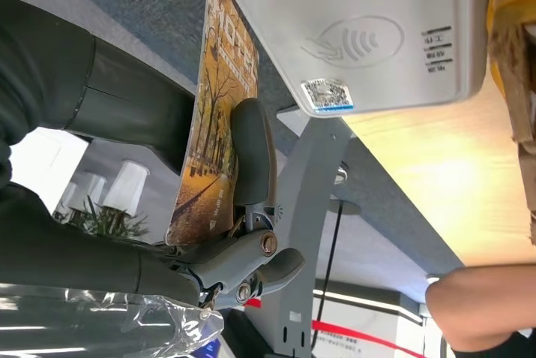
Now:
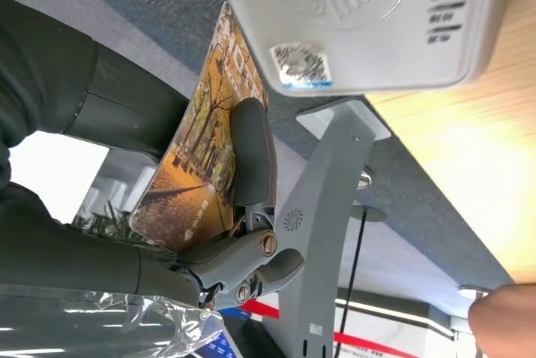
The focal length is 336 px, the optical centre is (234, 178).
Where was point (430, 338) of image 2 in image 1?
[401, 325]
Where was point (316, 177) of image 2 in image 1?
[296, 173]
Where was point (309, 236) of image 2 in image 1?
[289, 229]
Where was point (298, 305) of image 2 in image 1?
[279, 295]
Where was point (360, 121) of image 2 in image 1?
[337, 120]
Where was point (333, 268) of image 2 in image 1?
[311, 259]
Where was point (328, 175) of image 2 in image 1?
[307, 171]
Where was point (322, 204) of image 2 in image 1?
[302, 199]
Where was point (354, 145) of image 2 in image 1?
[331, 142]
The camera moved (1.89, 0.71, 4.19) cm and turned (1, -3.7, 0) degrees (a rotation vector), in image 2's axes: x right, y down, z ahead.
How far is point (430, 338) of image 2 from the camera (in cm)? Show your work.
Match in image 1: (401, 325)
Lens distortion: small
Without the rotation = (401, 325) rotated by (-1, 3.7, 0) degrees = (430, 337)
Disparity in y = 337 - 338 = -1 px, too small to triangulate
Depth ≈ 445.0 cm
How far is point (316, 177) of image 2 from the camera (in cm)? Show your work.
Match in image 1: (296, 173)
Lens distortion: small
Without the rotation = (296, 173) rotated by (-1, 3.7, 0) degrees = (319, 179)
Disparity in x = 319 - 316 = 3 px, too small to triangulate
Depth ≈ 129.0 cm
